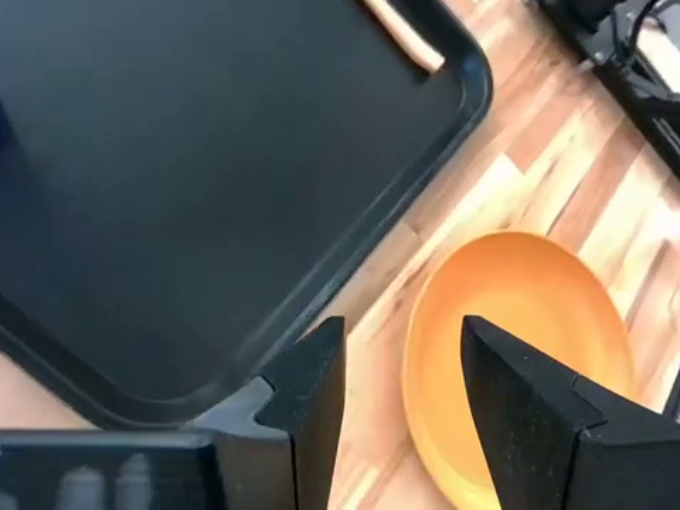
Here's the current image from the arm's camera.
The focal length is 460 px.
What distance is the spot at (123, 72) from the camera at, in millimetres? 345
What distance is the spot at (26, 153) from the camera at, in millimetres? 311
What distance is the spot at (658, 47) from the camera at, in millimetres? 615
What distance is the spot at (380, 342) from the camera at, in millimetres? 372
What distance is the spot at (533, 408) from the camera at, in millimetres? 68
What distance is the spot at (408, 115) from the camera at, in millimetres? 431
